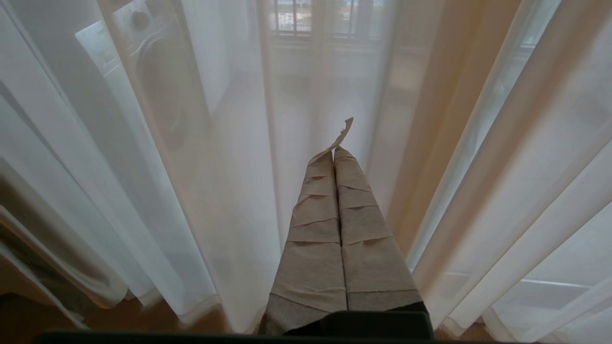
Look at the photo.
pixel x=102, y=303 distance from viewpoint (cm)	109.2
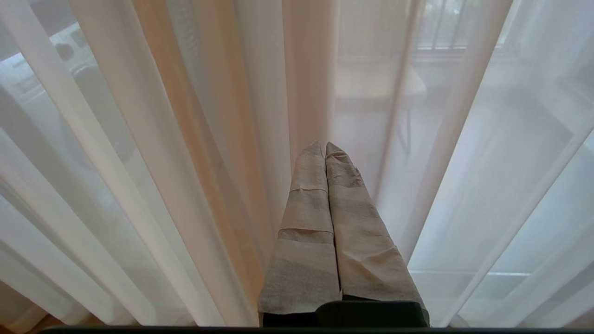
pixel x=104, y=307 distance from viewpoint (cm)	98.6
